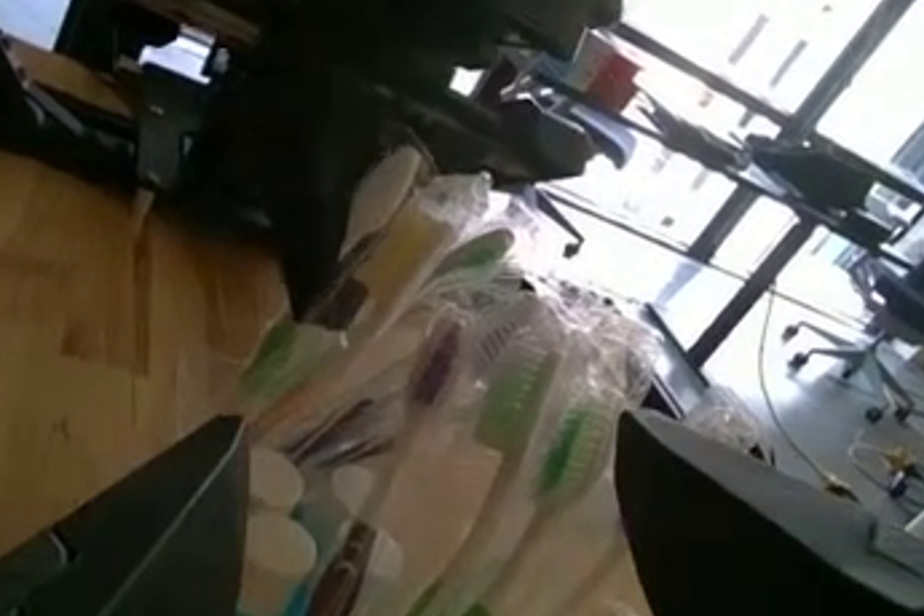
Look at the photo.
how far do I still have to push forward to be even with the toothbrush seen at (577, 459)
around 0.088 metres
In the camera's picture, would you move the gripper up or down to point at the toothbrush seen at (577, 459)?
down
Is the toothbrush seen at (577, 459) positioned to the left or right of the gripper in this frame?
right
